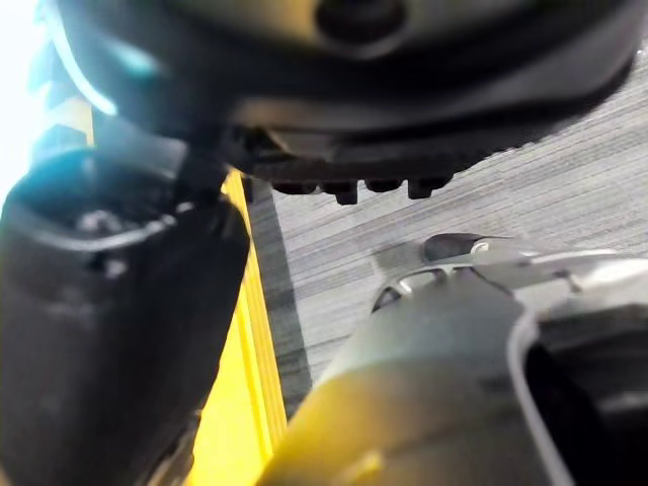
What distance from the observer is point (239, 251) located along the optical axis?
2.92 inches

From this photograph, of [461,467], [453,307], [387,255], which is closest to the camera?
[461,467]

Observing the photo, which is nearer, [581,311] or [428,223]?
[581,311]

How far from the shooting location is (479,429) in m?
0.079

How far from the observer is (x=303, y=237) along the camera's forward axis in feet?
2.365

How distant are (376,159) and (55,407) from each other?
0.205ft

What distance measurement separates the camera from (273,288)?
74.1 centimetres

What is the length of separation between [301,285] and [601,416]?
657 mm

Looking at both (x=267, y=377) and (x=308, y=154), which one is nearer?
(x=308, y=154)

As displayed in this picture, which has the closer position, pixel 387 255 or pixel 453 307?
pixel 453 307

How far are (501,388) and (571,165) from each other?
2.021 feet

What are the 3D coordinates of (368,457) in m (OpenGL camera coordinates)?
(0.007, -0.043, -0.063)

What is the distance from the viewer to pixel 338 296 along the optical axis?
679 mm

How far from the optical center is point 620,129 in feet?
1.706

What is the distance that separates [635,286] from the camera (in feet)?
0.370

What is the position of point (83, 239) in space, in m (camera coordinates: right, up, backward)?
(-0.030, 0.001, -0.037)

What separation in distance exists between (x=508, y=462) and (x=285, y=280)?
26.83 inches

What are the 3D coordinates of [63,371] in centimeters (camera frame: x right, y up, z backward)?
(-3.1, -1.4, -3.5)

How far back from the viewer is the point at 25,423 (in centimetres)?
3.4

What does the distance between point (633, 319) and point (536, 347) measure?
0.087ft

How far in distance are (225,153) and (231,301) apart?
0.111 feet

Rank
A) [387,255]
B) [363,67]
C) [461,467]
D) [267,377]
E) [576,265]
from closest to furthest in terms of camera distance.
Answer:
[363,67] < [461,467] < [576,265] < [267,377] < [387,255]

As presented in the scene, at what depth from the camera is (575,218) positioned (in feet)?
1.756
